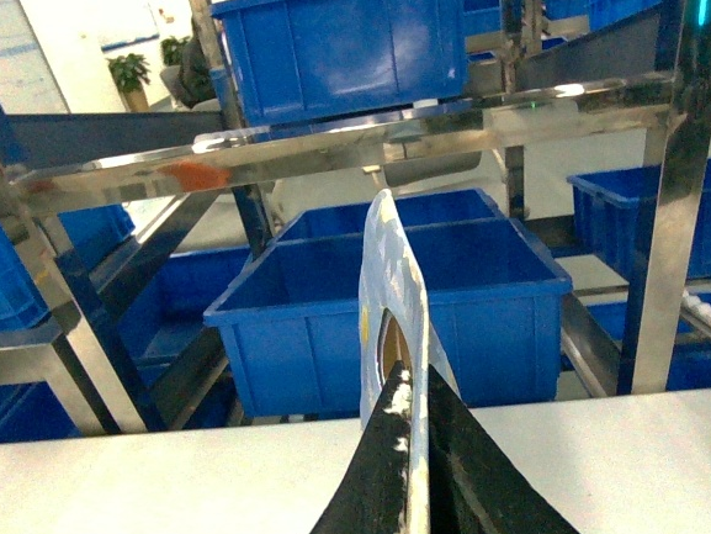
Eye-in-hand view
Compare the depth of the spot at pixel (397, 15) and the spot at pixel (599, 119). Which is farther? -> The spot at pixel (397, 15).
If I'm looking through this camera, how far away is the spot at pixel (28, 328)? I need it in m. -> About 0.66 m.
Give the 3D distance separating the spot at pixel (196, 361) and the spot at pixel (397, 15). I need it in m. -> About 0.65 m.
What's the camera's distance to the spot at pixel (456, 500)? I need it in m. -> About 0.07 m.
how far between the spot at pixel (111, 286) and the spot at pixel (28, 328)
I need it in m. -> About 0.12 m.
